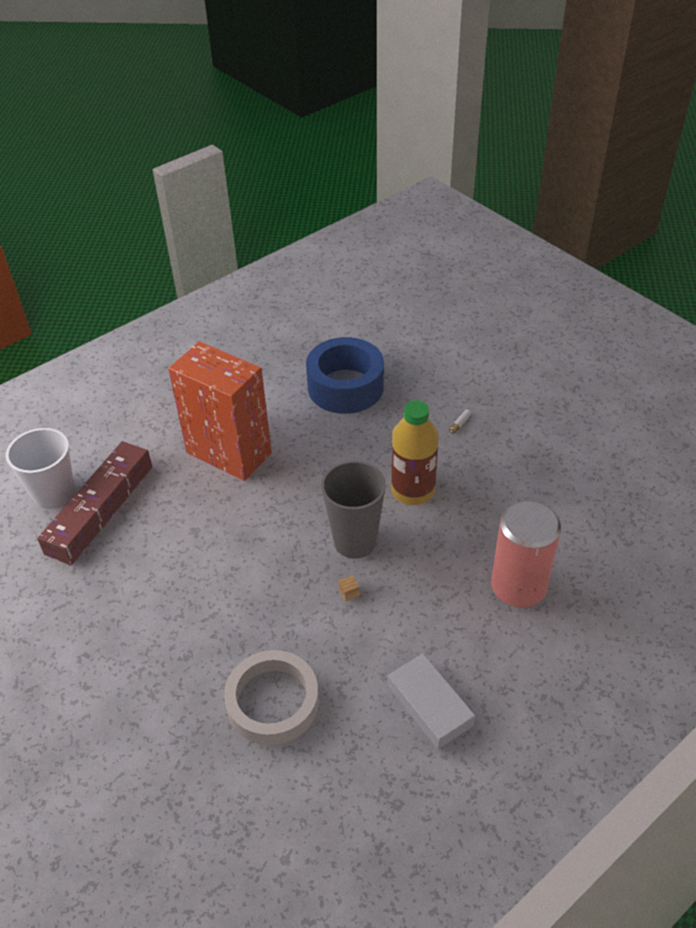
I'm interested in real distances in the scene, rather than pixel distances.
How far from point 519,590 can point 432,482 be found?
194 millimetres

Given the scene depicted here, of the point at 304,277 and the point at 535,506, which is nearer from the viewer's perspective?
the point at 535,506

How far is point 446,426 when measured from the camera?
1.31 meters

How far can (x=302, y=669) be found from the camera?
3.358 feet

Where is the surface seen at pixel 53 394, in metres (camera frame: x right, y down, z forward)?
(-0.430, -0.101, 1.369)

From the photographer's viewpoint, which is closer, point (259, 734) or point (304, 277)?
point (259, 734)

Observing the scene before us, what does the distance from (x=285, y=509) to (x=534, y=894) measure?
2.416 feet

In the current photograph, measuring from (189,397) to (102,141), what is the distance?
269.2 cm

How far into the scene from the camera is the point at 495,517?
46.99 inches

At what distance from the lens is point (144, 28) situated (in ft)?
13.81

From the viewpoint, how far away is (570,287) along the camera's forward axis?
4.964ft

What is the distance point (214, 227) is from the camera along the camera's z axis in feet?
8.85

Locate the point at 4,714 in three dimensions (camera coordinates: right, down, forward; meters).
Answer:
(-0.373, 0.273, 1.021)

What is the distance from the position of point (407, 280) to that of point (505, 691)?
753 millimetres

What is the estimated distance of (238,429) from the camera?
1.18 meters

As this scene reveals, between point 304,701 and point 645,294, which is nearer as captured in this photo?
point 304,701

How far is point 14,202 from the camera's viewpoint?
127.87 inches

